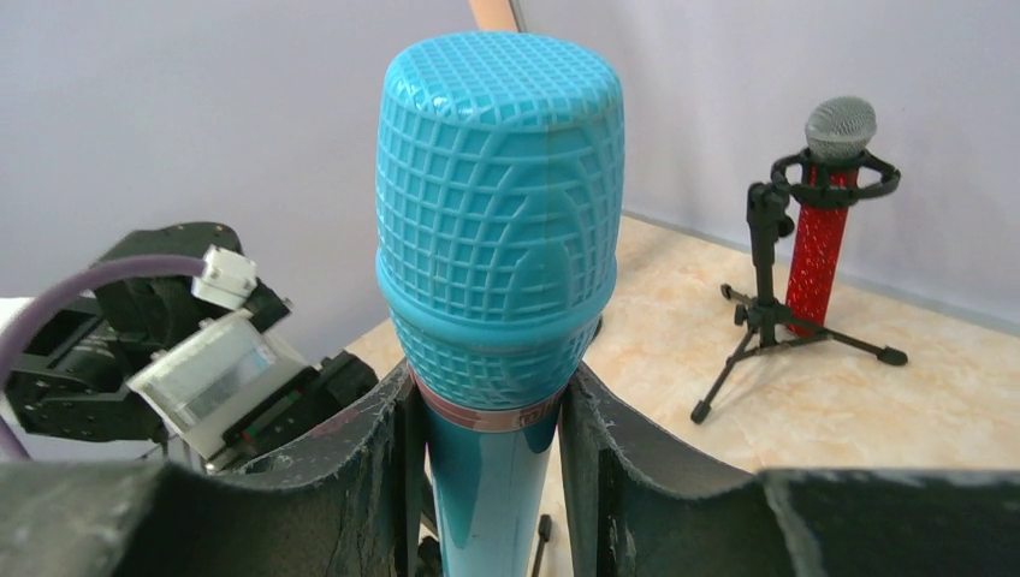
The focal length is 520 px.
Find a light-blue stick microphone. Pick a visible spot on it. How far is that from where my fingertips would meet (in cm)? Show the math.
Where the fingertips would meet: pixel (496, 364), depth ≈ 14.9 cm
Light-blue stick microphone: pixel (500, 161), depth ≈ 6.8 cm
Ahead = object depth - fingertip depth = 6.8 - 14.9 = -8.1 cm
Right of the fingertips ≈ 0.3 cm
Down from the fingertips ≈ -3.8 cm
Straight-line distance = √(ahead² + right² + down²) = √((-8.1)² + 0.3² + (-3.8)²) = 9.0 cm
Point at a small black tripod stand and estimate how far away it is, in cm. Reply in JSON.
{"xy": [763, 313], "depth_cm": 49.0}
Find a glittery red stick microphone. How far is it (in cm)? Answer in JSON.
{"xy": [841, 125], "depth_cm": 41.3}
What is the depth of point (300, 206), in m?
0.744
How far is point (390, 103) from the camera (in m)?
0.072
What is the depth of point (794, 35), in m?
0.508
